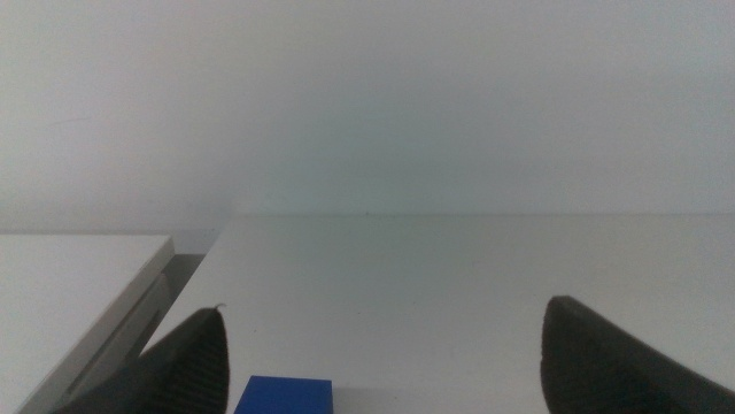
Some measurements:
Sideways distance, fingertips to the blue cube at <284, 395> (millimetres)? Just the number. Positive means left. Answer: 53
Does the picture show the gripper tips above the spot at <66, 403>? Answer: yes
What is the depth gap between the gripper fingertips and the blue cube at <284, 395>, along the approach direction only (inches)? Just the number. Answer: 5.6
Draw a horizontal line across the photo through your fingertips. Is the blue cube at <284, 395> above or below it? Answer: below
